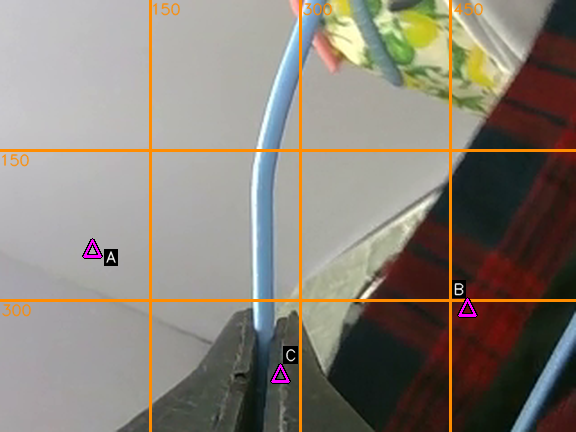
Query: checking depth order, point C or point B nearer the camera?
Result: Comparing how far point C and point B are from the camera, the nearer is point C.
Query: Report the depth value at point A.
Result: From where the picture was taken, point A is about 105.1 centimetres away.
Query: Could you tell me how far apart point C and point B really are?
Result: The distance separating point C and point B is roughly 13.5 centimetres.
